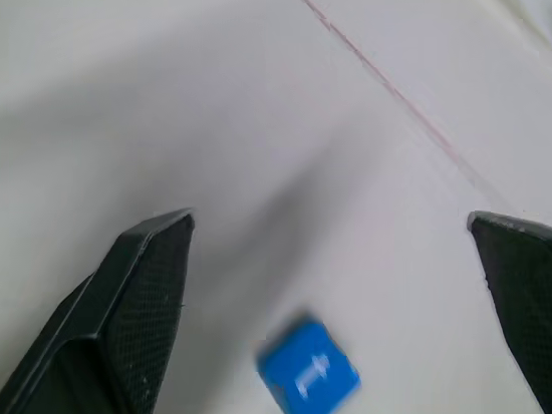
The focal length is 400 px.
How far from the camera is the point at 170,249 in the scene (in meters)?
0.082

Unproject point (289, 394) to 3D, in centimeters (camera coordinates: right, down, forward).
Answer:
(0.4, 5.8, 12.3)

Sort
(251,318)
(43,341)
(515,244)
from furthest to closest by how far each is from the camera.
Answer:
1. (251,318)
2. (515,244)
3. (43,341)

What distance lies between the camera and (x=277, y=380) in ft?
0.408

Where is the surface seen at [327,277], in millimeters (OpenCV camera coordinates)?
(20, 27, 156)

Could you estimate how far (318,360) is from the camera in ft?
0.431

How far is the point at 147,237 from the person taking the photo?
7.4cm

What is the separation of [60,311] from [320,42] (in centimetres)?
20.0

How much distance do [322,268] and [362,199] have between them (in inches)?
1.68

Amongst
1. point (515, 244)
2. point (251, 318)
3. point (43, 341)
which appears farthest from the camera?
point (251, 318)

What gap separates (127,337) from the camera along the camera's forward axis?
0.064 m

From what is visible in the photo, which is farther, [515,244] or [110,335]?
[515,244]

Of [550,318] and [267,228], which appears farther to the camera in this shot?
[267,228]

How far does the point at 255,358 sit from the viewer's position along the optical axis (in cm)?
13.1

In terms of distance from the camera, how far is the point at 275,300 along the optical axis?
0.142m

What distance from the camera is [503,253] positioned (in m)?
0.087

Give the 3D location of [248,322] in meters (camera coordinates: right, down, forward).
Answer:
(-0.009, 0.039, 0.134)

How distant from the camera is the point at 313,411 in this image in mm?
124

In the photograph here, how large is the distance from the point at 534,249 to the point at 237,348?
0.089 meters

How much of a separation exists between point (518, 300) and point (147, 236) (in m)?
0.075

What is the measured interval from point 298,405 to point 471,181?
0.165 meters

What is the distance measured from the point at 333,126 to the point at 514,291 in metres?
0.128

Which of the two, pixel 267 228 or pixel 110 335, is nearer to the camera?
pixel 110 335
